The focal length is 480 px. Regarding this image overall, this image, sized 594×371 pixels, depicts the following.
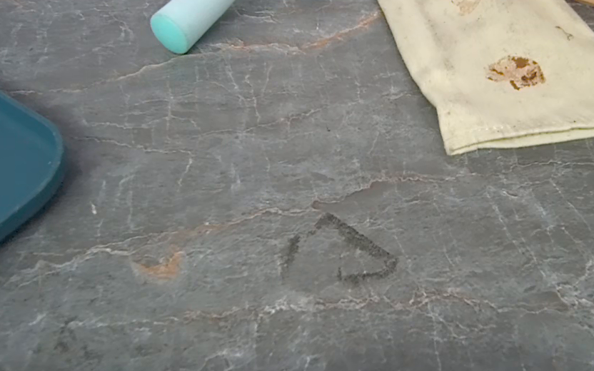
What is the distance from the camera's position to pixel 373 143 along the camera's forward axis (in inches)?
9.87

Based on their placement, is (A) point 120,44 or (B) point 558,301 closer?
(B) point 558,301

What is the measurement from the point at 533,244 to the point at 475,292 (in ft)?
0.122

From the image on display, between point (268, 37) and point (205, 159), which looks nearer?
point (205, 159)

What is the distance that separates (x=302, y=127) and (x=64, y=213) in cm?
11.8

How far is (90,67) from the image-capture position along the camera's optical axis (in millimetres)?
315

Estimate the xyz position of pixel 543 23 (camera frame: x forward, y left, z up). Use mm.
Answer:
(280, -157, 97)

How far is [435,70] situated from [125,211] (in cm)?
17.6

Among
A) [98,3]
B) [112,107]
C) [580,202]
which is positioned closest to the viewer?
[580,202]

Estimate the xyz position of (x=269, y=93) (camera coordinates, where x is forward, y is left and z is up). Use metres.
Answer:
(0.284, 0.013, 0.050)

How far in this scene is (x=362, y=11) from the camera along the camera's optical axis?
329mm

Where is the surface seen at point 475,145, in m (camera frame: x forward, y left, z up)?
(0.236, -0.093, 0.020)

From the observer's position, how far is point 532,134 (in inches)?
9.21

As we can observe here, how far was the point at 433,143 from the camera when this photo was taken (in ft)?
0.809

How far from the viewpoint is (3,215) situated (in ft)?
0.791

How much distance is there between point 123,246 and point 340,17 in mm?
196

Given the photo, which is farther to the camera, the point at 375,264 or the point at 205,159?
the point at 205,159

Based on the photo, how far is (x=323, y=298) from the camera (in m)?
0.200

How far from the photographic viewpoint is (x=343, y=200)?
23.0 centimetres

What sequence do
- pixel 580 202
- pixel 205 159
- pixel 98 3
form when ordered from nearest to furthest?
pixel 580 202 → pixel 205 159 → pixel 98 3

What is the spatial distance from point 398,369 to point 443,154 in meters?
0.108

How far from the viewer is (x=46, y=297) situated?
216mm

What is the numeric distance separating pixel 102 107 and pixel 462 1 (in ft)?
0.751
